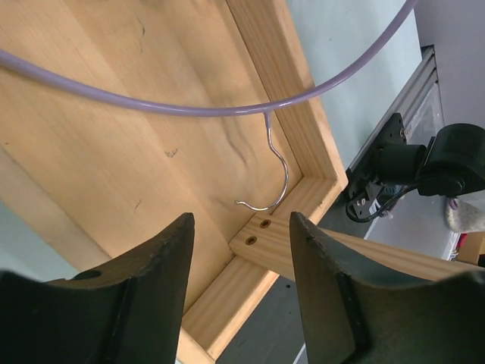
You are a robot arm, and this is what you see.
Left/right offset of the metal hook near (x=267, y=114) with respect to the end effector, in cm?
2.3 centimeters to the right
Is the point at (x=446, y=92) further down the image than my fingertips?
no
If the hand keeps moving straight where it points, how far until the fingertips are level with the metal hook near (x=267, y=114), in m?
around 0.141 meters
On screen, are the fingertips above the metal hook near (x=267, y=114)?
no
